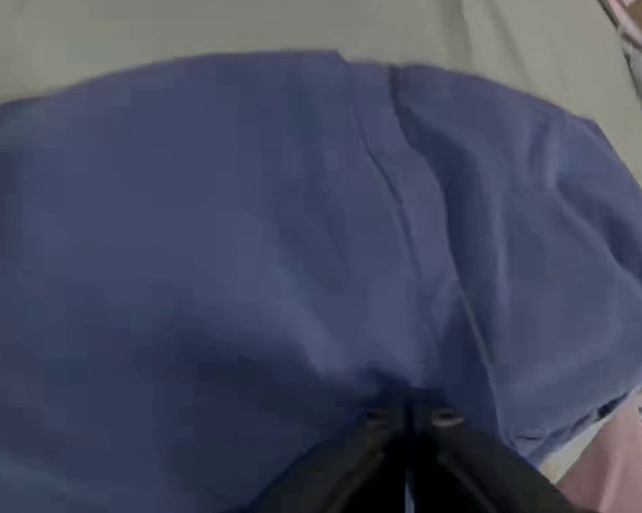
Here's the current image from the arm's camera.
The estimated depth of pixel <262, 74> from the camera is 125 millimeters.
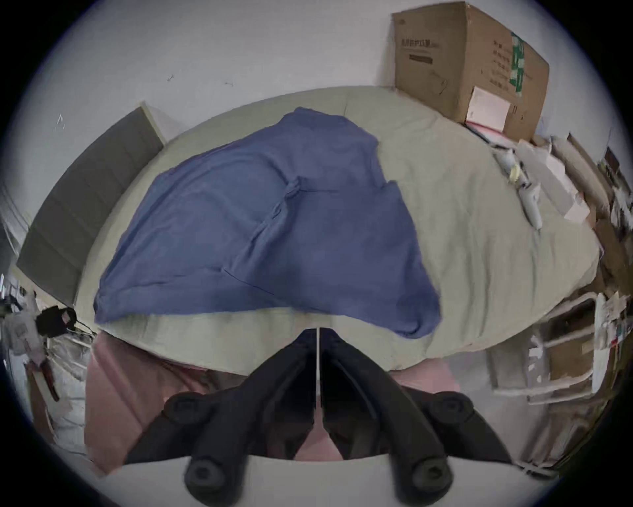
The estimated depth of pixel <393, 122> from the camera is 392 millimeters.
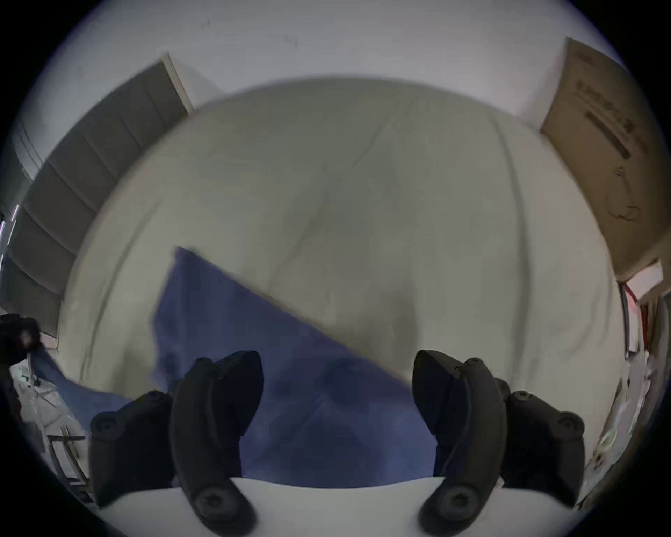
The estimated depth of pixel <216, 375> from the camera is 68 millimeters.
